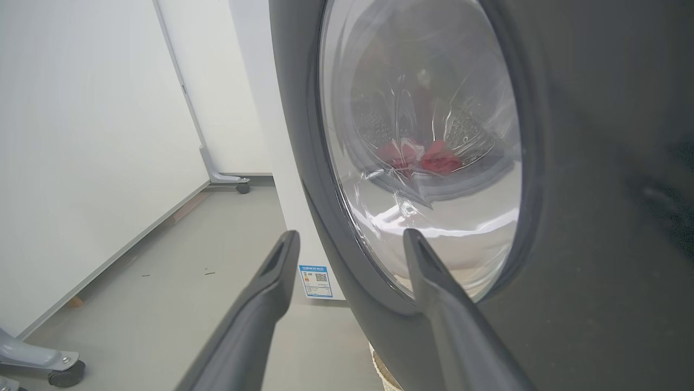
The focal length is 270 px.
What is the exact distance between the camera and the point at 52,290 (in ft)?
2.024

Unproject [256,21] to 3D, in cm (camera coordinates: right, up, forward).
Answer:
(-11.4, 22.1, 33.6)

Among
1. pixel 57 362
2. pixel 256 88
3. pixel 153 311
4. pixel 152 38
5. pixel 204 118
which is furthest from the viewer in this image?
pixel 204 118

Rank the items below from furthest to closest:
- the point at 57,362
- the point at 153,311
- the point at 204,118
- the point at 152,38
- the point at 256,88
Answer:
the point at 204,118 > the point at 152,38 > the point at 153,311 > the point at 57,362 > the point at 256,88

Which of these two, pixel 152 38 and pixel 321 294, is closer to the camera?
pixel 321 294

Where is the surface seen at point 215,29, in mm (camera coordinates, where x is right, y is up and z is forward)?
(-437, 550, 875)

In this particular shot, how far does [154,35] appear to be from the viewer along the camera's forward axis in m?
0.860

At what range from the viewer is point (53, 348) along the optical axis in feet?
1.921

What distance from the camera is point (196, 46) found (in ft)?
2.992

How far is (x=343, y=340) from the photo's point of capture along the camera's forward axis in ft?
1.786

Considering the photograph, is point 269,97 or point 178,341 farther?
point 178,341

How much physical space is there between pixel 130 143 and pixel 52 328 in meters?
0.538

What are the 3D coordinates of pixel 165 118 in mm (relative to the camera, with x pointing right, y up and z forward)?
(-643, 266, 933)

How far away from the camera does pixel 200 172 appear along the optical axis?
1.122 meters

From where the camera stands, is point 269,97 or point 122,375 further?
point 122,375

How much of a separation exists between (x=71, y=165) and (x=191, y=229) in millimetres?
398

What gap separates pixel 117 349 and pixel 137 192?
1.559 feet

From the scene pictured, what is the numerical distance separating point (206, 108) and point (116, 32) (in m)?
0.349

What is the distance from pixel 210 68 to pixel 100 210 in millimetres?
583

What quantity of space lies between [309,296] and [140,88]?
2.771 feet

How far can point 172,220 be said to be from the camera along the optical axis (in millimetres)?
1038

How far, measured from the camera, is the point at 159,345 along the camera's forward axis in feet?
1.882

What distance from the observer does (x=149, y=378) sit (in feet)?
1.677
